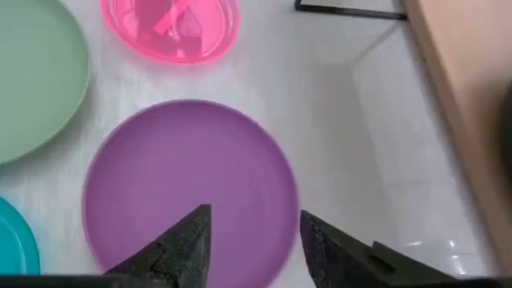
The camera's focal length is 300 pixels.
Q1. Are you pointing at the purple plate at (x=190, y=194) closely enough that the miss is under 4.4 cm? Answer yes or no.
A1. No.

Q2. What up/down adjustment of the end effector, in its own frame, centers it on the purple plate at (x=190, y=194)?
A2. 6.9 cm down.

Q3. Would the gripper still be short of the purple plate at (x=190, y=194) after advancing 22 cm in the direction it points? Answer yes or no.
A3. No.

